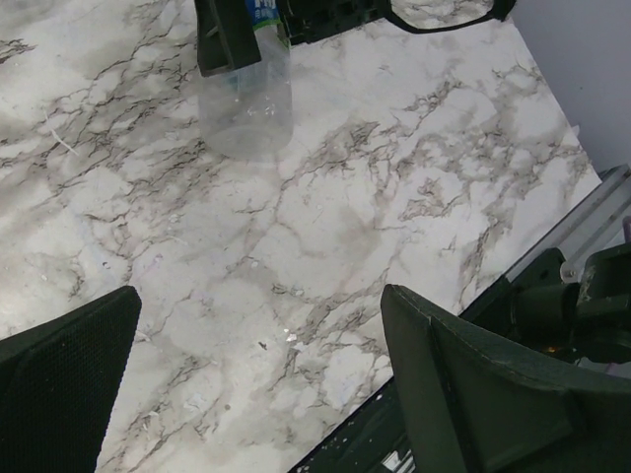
what is distance of the point at (386, 449) to the camera
Use a full sentence.
The distance from the camera to the point at (386, 449) is 0.371 m.
Which is further off, the point at (486, 170) or the point at (430, 320)? Use a full sentence.
Of the pair the point at (486, 170) and the point at (430, 320), the one farther out is the point at (486, 170).
Please tell me whether the point at (105, 182) or the point at (548, 192) is farther from the camera. Use a full sentence.
Of the two, the point at (105, 182) and the point at (548, 192), the farther is the point at (548, 192).
If I drew a straight line from the point at (508, 279) to the point at (548, 192), how long would it be? Use a full sentence.
The 3D distance between the point at (508, 279) and the point at (548, 192) comes to 0.140 m.
